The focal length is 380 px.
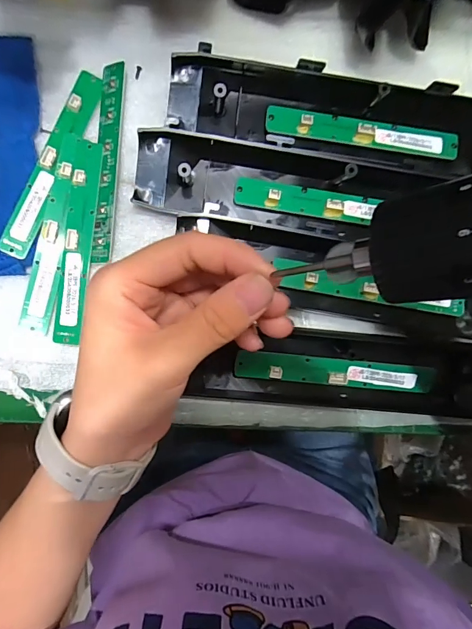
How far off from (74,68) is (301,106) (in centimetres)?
16.1

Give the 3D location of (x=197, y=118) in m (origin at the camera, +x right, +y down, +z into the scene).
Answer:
(-0.028, -0.134, 0.279)

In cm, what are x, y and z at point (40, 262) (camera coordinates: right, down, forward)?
(-13.4, -3.4, 25.8)

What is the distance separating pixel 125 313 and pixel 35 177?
16.0cm

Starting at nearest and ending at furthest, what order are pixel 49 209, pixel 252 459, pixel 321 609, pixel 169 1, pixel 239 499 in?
1. pixel 321 609
2. pixel 49 209
3. pixel 169 1
4. pixel 239 499
5. pixel 252 459

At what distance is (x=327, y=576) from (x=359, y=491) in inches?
10.61

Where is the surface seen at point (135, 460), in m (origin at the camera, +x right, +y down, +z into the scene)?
(-0.052, 0.076, 0.188)

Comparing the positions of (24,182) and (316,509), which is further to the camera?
(316,509)

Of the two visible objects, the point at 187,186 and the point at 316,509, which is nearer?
the point at 187,186

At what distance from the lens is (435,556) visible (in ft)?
2.713

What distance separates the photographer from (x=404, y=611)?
0.206 metres

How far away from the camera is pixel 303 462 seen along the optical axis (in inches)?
19.13

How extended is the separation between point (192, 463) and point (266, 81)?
1.289 ft

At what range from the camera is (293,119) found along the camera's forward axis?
0.932 ft

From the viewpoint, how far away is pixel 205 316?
15.8cm

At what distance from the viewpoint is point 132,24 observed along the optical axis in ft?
0.952

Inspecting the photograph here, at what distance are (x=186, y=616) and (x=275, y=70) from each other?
1.130ft

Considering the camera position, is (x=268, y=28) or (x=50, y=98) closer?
(x=50, y=98)

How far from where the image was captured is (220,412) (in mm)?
269

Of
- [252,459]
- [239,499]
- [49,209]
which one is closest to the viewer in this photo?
[49,209]

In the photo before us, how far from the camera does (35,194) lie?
262 mm

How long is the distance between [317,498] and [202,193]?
1.049ft

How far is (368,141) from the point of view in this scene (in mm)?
291
